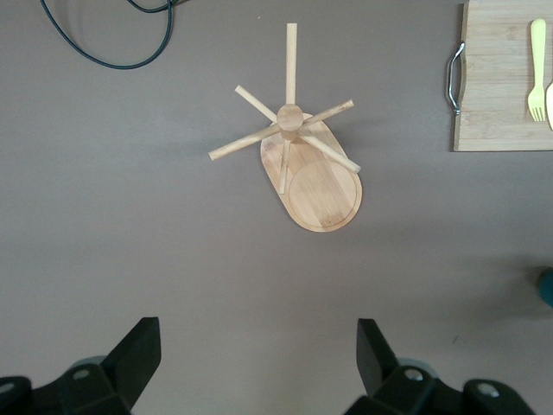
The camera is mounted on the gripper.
What's the length of the vector from pixel x=308, y=396 to the rack at x=320, y=186 in mm? Reply in plain English. Answer: Roughly 423 mm.
Kindly provide the distance between pixel x=183, y=172 and pixel x=533, y=180. Give it in mm. Reply in plain English. Answer: Roughly 625 mm in a straight line.
Report the depth value at the rack at x=320, y=186. Give it in mm. Reply in plain English. Answer: It's 589 mm away.
Find the distance between pixel x=183, y=172 and the camera. Give it in mm. Reply in plain English. Answer: Roughly 599 mm from the viewpoint.
